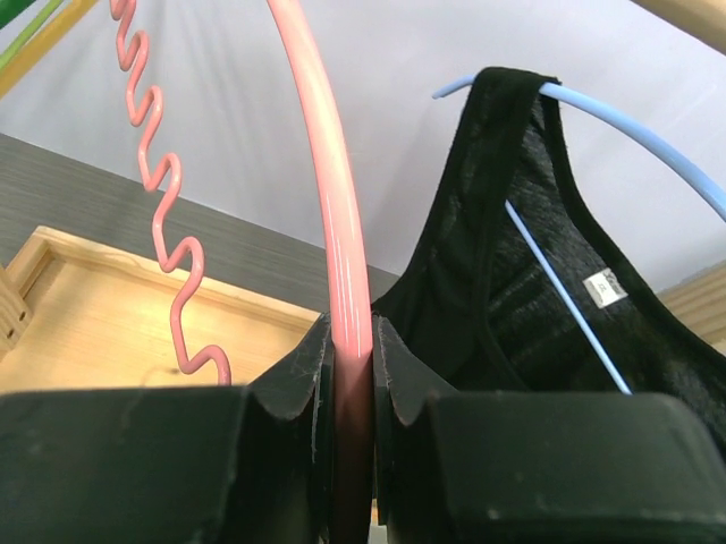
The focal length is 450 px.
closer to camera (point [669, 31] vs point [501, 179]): Point [501, 179].
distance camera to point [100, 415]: 0.033 meters.
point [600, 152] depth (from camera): 0.492 meters.
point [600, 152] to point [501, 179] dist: 0.246 meters.
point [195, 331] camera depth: 0.578 meters.
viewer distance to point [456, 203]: 0.356 meters.
